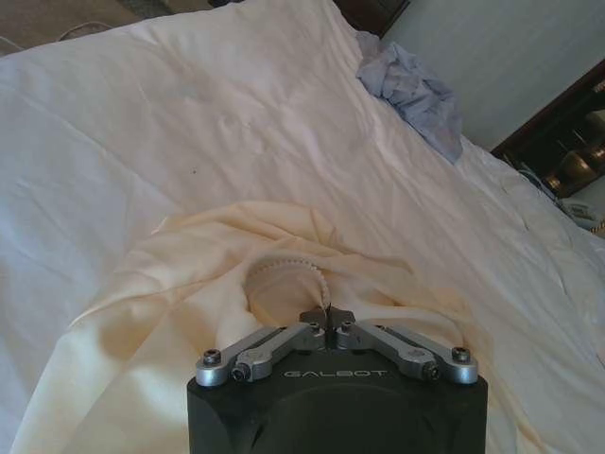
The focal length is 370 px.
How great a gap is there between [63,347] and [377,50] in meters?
1.331

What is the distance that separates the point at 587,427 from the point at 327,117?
1.996 feet

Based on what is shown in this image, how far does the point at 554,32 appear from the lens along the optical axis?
295.2cm

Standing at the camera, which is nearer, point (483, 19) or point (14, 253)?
point (14, 253)

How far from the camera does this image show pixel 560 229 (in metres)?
1.211

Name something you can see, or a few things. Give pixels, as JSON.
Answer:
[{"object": "cream cloth", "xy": [285, 285]}]

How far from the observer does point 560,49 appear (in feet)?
9.891

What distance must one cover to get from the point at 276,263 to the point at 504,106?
376.5 centimetres

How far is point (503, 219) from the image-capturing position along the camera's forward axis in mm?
990

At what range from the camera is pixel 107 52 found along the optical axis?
0.367 metres

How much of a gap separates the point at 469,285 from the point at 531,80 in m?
3.360

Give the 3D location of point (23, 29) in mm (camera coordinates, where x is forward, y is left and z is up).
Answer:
(1235, 947, 674)

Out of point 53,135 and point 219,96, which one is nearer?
point 53,135

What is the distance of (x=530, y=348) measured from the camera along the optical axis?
0.588m

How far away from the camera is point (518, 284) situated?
2.445 feet

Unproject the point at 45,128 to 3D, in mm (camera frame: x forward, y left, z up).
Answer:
(261, 184, 73)

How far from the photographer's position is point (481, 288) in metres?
0.628
